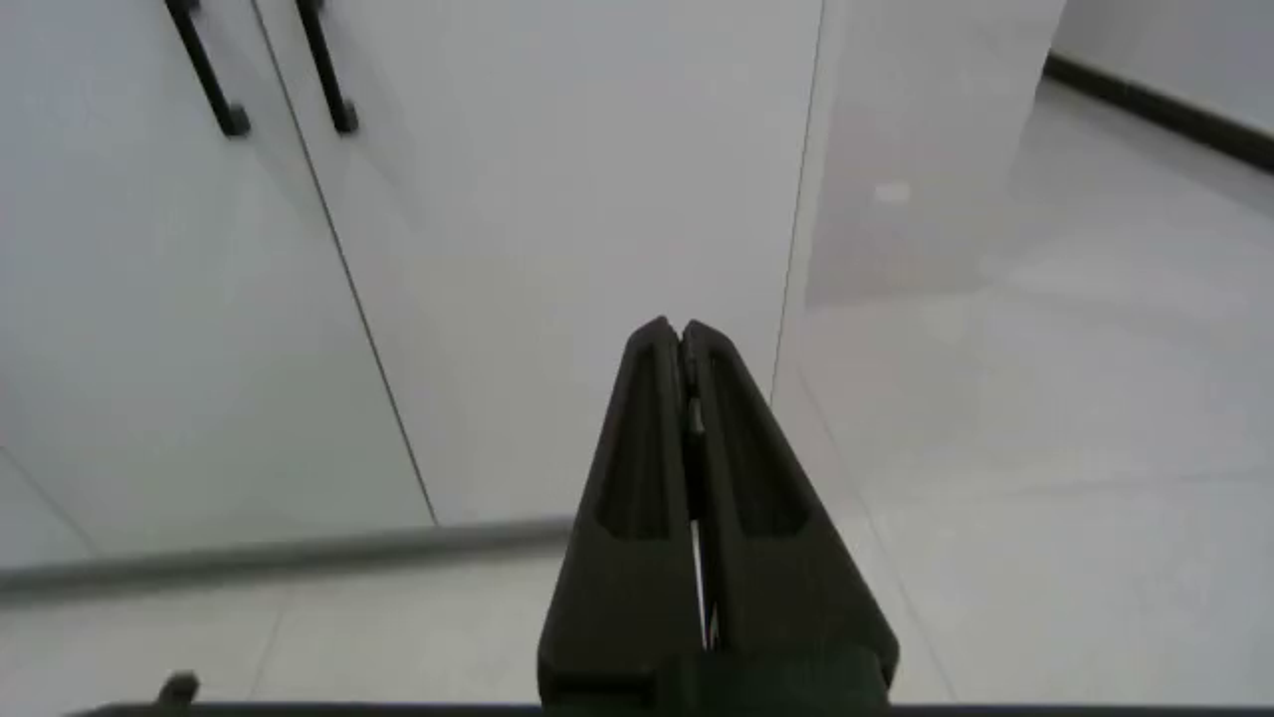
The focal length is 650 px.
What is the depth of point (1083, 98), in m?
1.844
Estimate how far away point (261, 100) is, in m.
0.460
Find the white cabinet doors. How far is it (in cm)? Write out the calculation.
Position in the image: (558, 239)
Endpoints: (349, 260), (787, 260)
Apparent size = 787 - 349 = 438 px
Real size ≈ 37.2 cm
Distance from the camera = focal length * real size / apparent size = 650 * 37.2 / 438 = 55.2 cm
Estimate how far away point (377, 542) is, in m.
0.857
